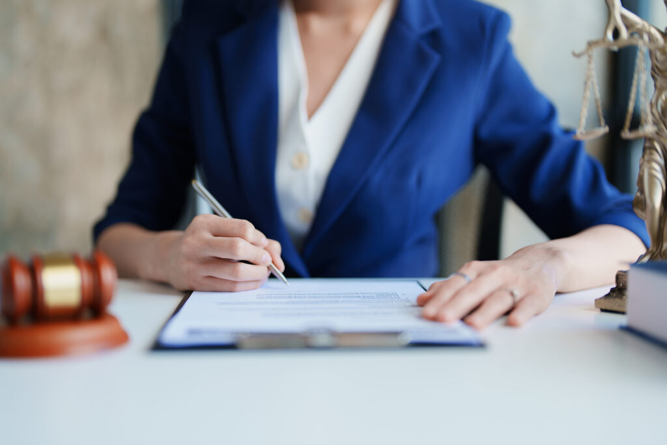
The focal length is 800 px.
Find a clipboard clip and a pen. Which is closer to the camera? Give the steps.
Clipboard clip: at (321, 339), depth: about 51.7 cm
Pen: at (227, 215), depth: about 68.1 cm
Comparison: 51.7 < 68.1
Closer to the camera: clipboard clip
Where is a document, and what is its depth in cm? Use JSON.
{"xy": [310, 313], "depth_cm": 56.8}
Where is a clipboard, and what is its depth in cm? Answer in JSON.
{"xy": [317, 334], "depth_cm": 52.3}
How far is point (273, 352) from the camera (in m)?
0.502
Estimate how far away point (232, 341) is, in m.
0.509
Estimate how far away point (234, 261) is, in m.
0.660
